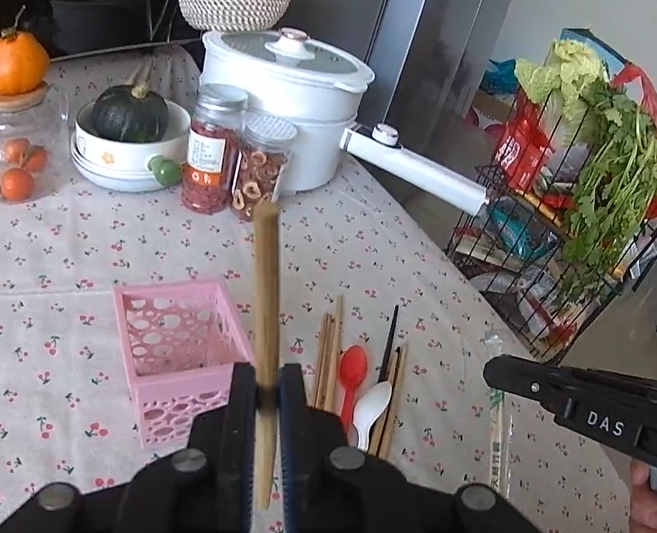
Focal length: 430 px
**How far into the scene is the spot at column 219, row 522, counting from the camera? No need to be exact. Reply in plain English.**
Somewhere near 0.06 meters.

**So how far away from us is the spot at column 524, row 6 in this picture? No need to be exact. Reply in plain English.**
Depth: 2.27 meters.

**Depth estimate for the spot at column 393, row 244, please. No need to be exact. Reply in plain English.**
It's roughly 0.57 meters from the lens.

